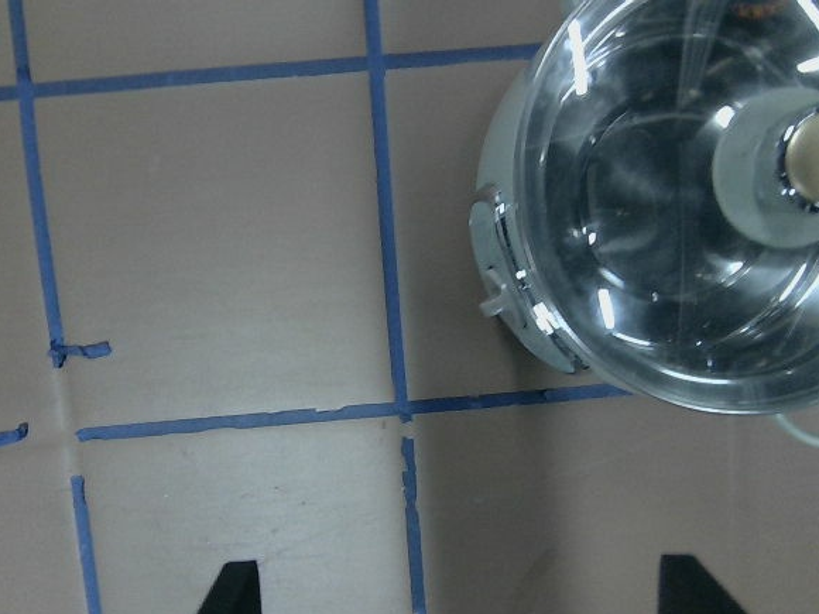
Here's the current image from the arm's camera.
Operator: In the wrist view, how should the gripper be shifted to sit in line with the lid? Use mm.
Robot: Right by 159 millimeters and up by 152 millimeters
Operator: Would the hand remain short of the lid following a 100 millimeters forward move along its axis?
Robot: Yes
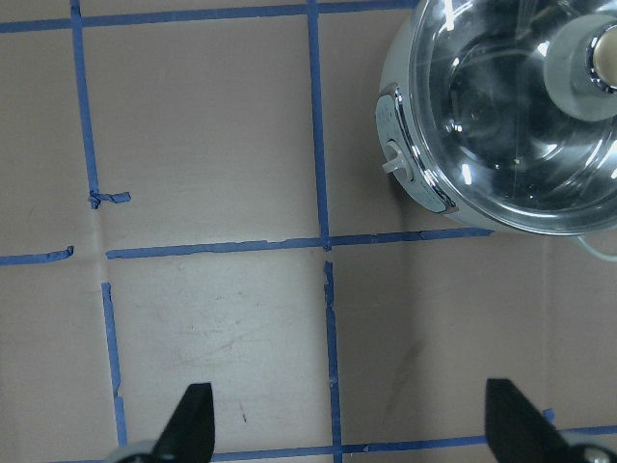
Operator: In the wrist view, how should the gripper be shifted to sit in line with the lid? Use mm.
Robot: Right by 171 millimeters and up by 172 millimeters
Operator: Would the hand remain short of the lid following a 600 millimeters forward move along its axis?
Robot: No
